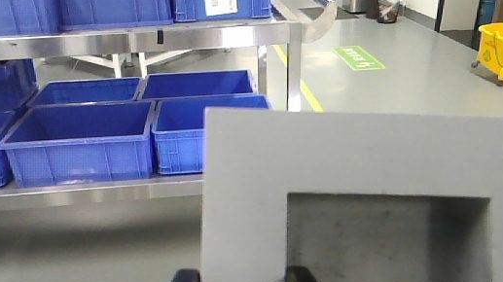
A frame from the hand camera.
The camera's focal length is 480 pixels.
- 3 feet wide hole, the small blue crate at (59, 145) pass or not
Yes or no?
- Yes.
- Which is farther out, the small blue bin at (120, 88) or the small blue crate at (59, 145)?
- The small blue bin.
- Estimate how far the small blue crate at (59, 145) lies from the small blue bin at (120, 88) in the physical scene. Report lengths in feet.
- 2.0 feet.
